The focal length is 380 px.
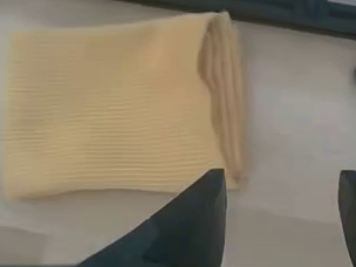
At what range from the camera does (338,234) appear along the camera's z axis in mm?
268

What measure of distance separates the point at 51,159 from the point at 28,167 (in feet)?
0.06

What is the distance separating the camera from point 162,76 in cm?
27.4

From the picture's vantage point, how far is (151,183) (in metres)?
0.28

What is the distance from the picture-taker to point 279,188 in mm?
284

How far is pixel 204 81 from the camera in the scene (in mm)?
263

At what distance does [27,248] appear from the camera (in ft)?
1.04

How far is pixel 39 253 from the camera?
314mm

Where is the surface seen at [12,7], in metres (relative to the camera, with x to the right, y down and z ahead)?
(-0.140, -0.109, 0.357)

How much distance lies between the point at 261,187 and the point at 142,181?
8.9cm

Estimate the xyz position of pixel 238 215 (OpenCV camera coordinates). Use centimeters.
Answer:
(4.6, 6.3, 28.7)

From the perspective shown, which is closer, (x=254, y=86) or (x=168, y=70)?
(x=168, y=70)

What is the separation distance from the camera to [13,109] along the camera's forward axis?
30.5 cm

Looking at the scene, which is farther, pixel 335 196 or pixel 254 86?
pixel 254 86

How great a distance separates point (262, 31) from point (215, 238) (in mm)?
256

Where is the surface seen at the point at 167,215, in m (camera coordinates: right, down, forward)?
(-0.002, 0.016, 0.074)

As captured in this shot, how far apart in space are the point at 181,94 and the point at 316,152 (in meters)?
0.11

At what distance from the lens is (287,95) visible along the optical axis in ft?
0.96

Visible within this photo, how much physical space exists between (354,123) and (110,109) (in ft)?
0.61

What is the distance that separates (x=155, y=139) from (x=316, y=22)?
153 mm
